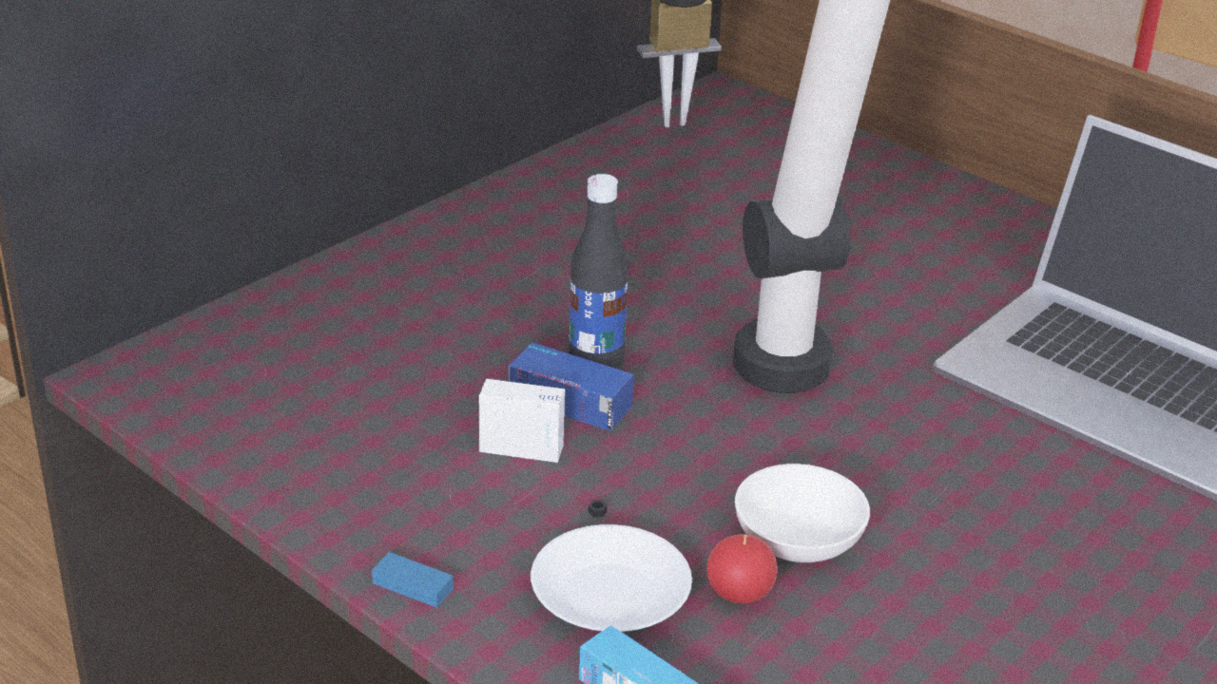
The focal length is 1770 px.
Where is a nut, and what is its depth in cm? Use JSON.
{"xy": [597, 508], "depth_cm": 171.7}
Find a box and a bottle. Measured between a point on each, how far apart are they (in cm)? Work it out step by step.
Box: pixel (521, 420), depth: about 176.8 cm
Bottle: pixel (599, 280), depth: about 183.5 cm
Difference across the image: about 16.1 cm
Depth difference = 183.5 - 176.8 = 6.7 cm
Total distance = sqrt(difference across the image^2 + depth difference^2) = sqrt(16.1^2 + 6.7^2) = 17.4 cm
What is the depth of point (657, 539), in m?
1.658
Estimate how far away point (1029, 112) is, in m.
2.240
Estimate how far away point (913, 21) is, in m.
2.307
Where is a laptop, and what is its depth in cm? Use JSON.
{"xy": [1117, 311], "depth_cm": 202.7}
